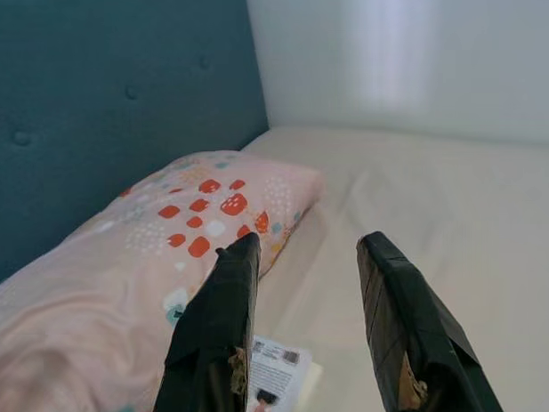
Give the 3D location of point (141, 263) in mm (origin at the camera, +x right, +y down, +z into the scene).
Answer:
(-162, 70, 437)

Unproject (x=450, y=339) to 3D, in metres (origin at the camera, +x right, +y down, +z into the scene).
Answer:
(0.032, 0.024, 0.066)

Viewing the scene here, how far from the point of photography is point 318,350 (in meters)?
0.433

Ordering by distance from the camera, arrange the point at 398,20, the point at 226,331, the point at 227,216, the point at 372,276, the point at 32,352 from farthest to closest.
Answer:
the point at 398,20 → the point at 227,216 → the point at 32,352 → the point at 372,276 → the point at 226,331

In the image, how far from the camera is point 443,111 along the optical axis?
814 millimetres

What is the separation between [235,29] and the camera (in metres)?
0.893

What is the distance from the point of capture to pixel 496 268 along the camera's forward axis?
49.9 cm

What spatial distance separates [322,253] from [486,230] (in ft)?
0.837

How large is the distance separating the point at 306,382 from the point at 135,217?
0.319 metres

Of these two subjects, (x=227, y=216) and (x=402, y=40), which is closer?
(x=227, y=216)

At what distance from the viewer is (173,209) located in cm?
52.4

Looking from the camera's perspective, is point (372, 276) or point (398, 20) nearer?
point (372, 276)

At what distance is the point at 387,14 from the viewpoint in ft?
2.537

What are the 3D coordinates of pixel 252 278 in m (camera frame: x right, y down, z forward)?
(-0.005, 0.017, 0.083)

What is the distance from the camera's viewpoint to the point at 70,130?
1.959ft

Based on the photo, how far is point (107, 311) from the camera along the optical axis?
1.243 feet

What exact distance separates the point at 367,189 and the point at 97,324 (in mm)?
517

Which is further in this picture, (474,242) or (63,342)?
(474,242)

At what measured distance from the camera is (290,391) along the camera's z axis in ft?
1.294

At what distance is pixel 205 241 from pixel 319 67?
59.7 centimetres

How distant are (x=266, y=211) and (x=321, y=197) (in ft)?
0.582

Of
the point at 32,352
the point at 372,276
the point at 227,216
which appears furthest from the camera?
the point at 227,216

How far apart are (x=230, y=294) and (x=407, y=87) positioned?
0.861 m
